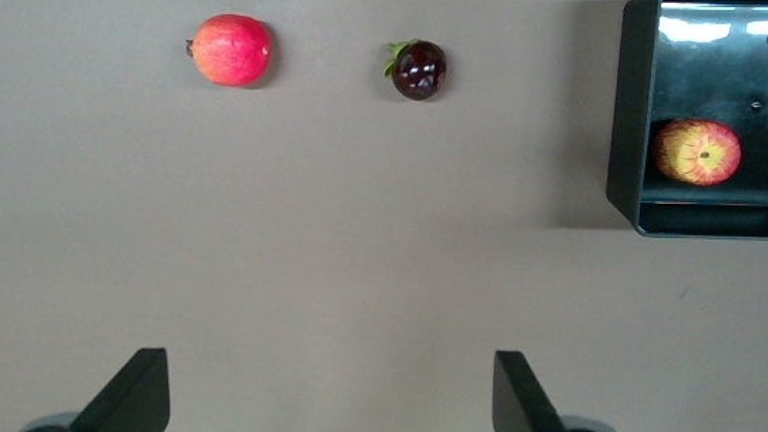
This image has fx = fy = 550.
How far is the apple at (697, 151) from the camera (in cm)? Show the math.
True span: about 6.6 cm
Opposite edges: (697, 120), (697, 186)
Apparent span = 186 - 120 = 66 px
Distance from the camera = focal length * true span / apparent span = 550 * 6.6 / 66 = 55.0 cm
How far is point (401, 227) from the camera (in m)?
0.65
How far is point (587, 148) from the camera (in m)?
0.62
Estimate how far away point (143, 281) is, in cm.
68.0
